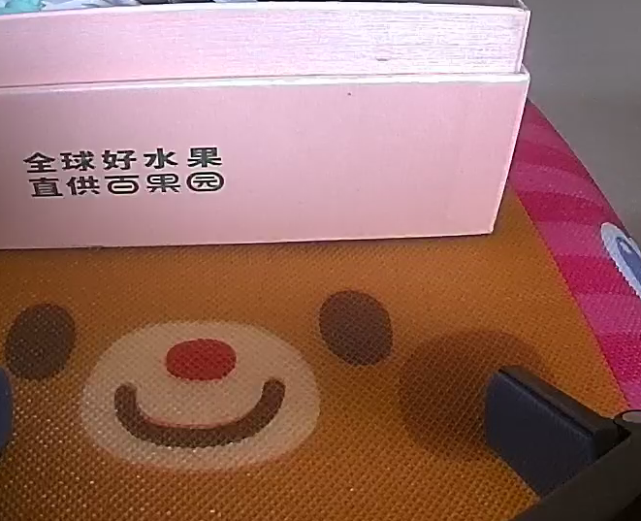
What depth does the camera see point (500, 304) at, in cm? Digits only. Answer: 18.2
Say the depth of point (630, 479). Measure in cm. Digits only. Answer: 7.6
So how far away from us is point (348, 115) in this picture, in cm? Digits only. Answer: 17.0
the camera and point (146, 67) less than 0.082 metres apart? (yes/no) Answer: No
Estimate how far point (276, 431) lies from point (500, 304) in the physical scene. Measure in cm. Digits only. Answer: 6.8
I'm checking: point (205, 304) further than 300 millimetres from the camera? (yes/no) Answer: No
